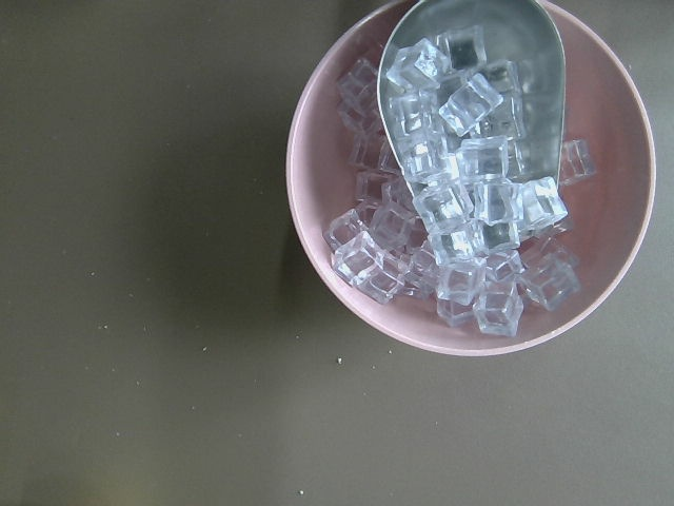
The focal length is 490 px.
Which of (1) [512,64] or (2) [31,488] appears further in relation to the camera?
(2) [31,488]

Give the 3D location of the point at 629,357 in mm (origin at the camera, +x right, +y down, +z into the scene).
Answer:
(216, 79, 362)

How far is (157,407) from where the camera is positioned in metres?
0.36

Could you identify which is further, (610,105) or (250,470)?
(250,470)

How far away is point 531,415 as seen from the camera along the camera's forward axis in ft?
1.18

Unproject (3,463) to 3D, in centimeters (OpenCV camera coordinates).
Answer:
(-24.6, 15.6, 35.5)

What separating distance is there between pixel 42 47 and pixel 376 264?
295mm

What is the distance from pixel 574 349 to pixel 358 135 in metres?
0.22

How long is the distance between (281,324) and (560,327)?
0.19 m

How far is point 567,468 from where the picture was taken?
361 mm

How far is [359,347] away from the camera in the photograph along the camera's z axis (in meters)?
0.36

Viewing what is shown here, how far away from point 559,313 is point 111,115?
1.090ft

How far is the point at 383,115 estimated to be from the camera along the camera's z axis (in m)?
0.27

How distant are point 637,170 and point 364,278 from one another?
6.64 inches

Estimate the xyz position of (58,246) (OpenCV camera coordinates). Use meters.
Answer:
(-0.205, -0.004, 0.357)

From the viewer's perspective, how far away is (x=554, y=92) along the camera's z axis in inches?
10.43

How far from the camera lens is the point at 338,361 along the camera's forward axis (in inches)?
14.15

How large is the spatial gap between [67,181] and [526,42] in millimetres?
320

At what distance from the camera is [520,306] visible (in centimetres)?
28.2

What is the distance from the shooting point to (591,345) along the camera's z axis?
0.36m
